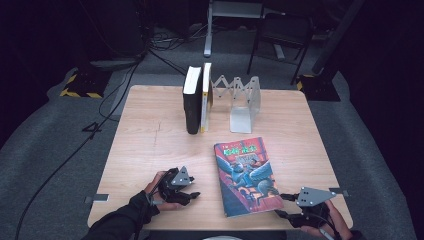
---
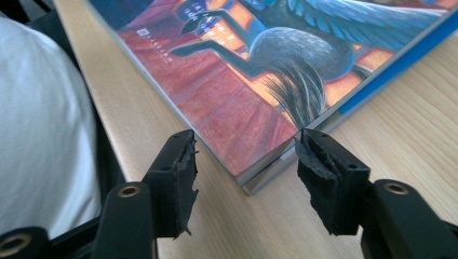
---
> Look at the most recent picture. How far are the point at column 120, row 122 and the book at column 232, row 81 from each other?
Approximately 3.5 in.
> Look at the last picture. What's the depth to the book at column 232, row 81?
I'd estimate 4.7 in.
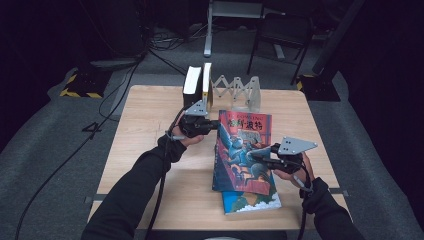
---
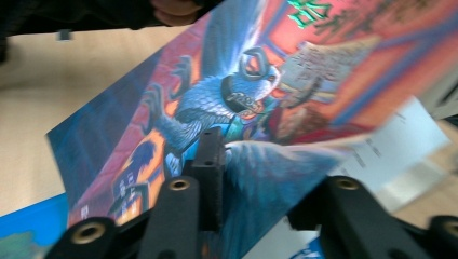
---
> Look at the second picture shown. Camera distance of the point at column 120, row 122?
Somewhere near 6.3 in.
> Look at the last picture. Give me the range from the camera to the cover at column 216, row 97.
Approximately 5.0 in.
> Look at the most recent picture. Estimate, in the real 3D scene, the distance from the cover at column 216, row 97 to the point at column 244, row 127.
Somewhere around 1.1 in.
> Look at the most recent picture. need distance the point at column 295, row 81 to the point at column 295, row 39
About 0.8 in, straight-line.
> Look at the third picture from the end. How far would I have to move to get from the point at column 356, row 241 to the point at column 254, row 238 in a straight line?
They're about 2.3 in apart.
